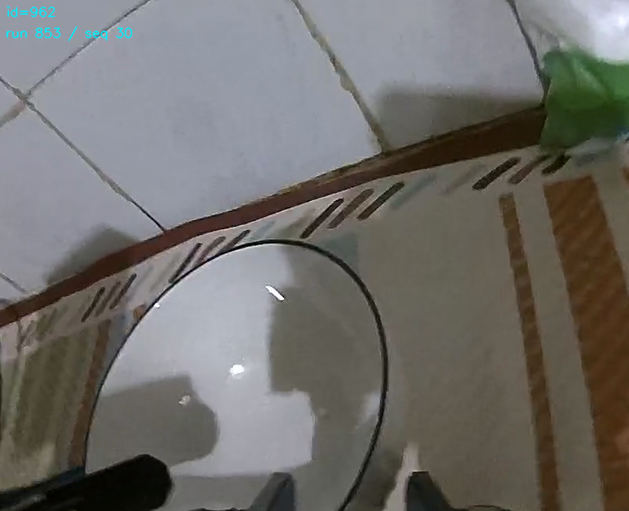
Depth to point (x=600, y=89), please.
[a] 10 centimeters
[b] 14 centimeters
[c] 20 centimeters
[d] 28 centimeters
c
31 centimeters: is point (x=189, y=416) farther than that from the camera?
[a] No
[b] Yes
a
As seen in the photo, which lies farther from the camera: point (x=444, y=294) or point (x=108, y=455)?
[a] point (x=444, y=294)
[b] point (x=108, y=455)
a
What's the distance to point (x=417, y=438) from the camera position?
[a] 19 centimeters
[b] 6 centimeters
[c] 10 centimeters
a
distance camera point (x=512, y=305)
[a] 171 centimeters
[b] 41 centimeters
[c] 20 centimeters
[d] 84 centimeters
c
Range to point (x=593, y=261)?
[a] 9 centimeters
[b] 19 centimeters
b
